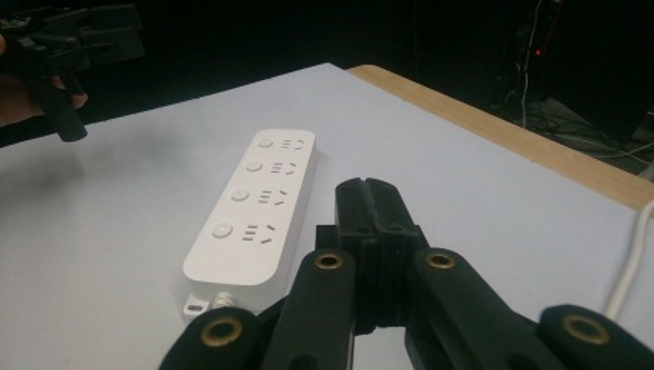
Any strip in view? Yep.
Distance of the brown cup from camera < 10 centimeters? Not in this picture.
